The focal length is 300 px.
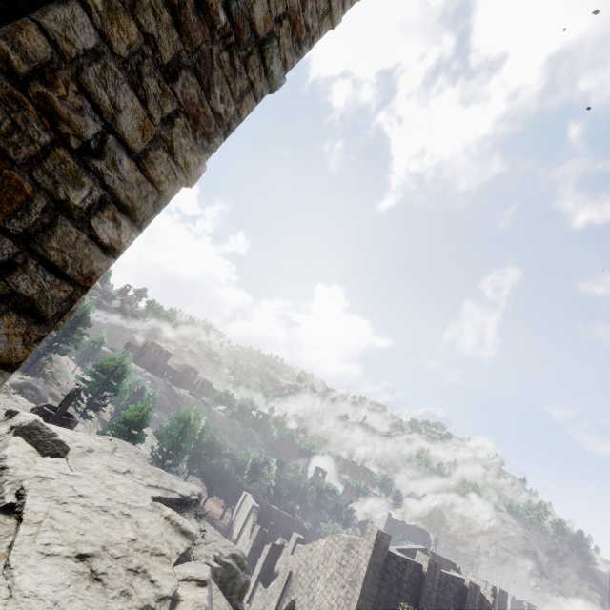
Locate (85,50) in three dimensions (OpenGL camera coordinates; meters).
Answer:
(-1.40, 1.63, -1.94)

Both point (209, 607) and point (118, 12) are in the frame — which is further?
point (209, 607)

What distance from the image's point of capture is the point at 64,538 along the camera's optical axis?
5824mm

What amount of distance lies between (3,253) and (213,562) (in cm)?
1224

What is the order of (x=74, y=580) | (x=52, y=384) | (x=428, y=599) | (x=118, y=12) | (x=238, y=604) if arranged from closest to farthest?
(x=118, y=12)
(x=74, y=580)
(x=238, y=604)
(x=428, y=599)
(x=52, y=384)

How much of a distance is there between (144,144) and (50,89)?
63cm

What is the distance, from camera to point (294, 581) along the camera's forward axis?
2650 centimetres

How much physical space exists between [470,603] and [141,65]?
34877 mm

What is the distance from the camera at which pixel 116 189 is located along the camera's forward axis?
232cm

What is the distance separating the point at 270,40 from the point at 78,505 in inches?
377

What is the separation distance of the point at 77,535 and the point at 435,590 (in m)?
26.9

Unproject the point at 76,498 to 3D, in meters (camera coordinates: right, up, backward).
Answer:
(-5.35, -4.55, -7.15)

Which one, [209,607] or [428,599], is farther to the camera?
[428,599]

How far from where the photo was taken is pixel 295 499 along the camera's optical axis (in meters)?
72.6

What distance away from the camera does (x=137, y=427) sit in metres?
29.5

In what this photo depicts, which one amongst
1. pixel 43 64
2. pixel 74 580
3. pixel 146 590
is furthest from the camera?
pixel 146 590

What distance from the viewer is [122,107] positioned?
221 centimetres

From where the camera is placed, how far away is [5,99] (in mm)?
1688

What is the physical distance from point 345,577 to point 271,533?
28510mm

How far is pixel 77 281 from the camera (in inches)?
88.2

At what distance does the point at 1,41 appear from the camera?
1.63 metres

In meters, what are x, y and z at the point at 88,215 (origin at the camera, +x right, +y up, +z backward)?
(-1.56, 0.64, -2.20)

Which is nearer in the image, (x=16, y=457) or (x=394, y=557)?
(x=16, y=457)
